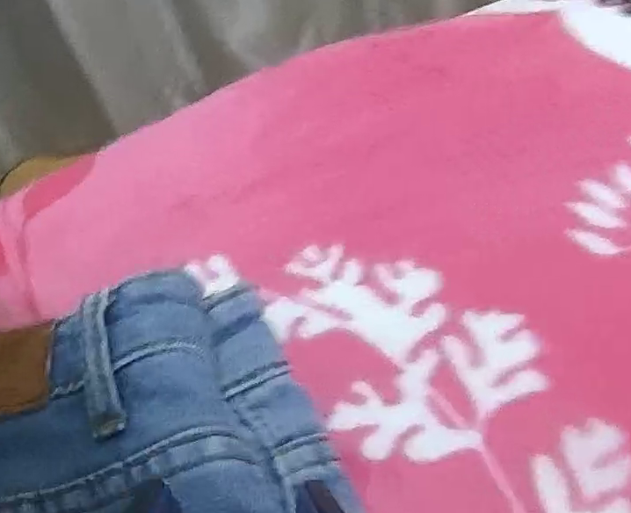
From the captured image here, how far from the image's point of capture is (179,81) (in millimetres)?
1215

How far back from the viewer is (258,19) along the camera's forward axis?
1.133 meters

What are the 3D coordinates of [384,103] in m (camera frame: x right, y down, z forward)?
(0.036, -0.078, 0.326)

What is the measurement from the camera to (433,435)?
20.5 centimetres

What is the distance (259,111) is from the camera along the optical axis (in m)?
0.342

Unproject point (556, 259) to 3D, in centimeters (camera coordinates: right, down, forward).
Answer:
(9.4, -0.1, 24.4)

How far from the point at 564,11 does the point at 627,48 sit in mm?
51

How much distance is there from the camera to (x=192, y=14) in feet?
3.590

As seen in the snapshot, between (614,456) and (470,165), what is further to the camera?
(470,165)

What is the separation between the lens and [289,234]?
275 millimetres

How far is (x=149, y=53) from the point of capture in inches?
45.00

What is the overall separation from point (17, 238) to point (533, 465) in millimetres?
264

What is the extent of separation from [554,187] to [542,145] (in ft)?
0.091

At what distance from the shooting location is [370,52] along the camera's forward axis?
1.188ft

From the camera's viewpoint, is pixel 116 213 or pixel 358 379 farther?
pixel 116 213

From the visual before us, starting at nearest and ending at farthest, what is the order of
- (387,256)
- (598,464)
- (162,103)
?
(598,464) → (387,256) → (162,103)

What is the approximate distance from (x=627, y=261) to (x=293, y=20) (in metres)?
1.040

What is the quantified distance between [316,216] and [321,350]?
68 millimetres

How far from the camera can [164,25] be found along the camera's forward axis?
1114mm

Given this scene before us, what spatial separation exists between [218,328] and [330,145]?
0.122m

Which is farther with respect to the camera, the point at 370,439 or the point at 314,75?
the point at 314,75

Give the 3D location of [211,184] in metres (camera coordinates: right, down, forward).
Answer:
(-0.049, -0.035, 0.308)

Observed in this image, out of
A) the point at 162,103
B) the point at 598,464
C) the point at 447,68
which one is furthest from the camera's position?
the point at 162,103
